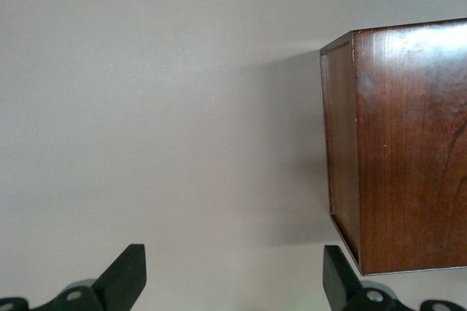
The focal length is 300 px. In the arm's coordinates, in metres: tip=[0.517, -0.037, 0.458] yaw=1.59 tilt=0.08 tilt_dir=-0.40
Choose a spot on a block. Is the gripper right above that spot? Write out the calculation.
Block: at (411, 92)
Where the gripper would land: (255, 141)
Offset right in the image ~ 0.209 m
Offset up in the image ~ 0.092 m
Image right, in the arm's axes = (cos(yaw), sin(yaw)) = (cos(1.59), sin(1.59)) = (-0.019, 1.000)
Image up, in the arm's axes = (-sin(yaw), cos(yaw)) = (-1.000, -0.019)
Move = offset right * image right + offset up * image up = 0.209 * (-0.019, 1.000) + 0.092 * (-1.000, -0.019) = (-0.096, 0.207) m
Goal = tip + move = (0.517, -0.037) + (-0.096, 0.207) = (0.421, 0.170) m
Length of the move = sqrt((-0.096)**2 + 0.207**2) = 0.228 m
Lined up (within 0.02 m)? 0.228 >= 0.02, so no
